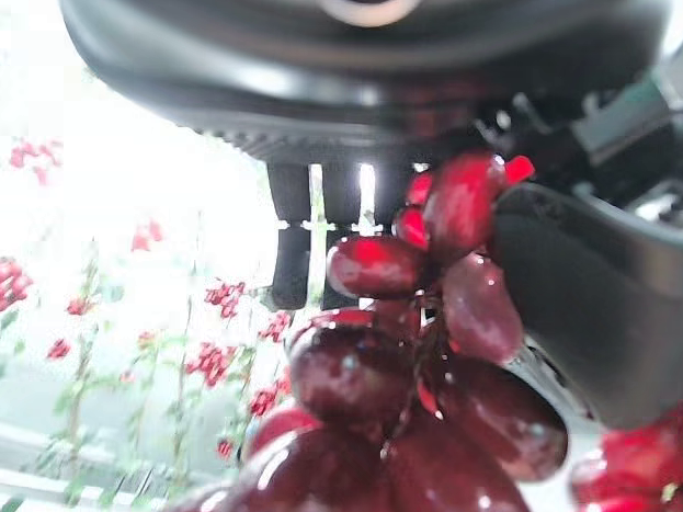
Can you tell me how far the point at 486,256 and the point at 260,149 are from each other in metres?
0.06

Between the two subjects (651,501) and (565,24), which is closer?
(565,24)

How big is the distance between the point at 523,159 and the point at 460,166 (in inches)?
0.50

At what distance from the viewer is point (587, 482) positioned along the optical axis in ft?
0.26

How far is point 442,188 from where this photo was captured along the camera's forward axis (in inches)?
2.95

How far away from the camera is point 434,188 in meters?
0.08

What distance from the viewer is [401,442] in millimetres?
66

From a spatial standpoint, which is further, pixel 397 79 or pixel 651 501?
pixel 651 501

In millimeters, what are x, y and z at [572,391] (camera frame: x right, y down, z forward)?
(48, 28, 65)

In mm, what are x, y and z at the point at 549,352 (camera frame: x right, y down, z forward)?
(44, 20, 67)

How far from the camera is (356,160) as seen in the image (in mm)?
86

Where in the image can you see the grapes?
[399, 379]

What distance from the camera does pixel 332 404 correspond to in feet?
0.22

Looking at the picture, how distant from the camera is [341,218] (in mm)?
135

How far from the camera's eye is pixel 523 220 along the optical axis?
2.46 inches

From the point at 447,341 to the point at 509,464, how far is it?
0.03m
